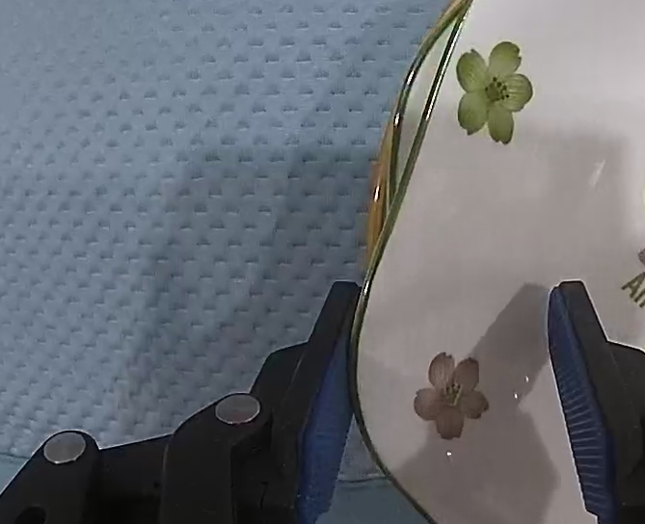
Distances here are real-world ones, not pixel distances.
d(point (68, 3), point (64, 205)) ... 6.7 cm
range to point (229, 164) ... 17.8 cm
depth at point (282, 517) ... 7.7 cm
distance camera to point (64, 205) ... 18.6 cm
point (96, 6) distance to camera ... 17.5 cm
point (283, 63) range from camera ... 17.2 cm
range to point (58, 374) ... 19.4 cm
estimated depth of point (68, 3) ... 17.6 cm
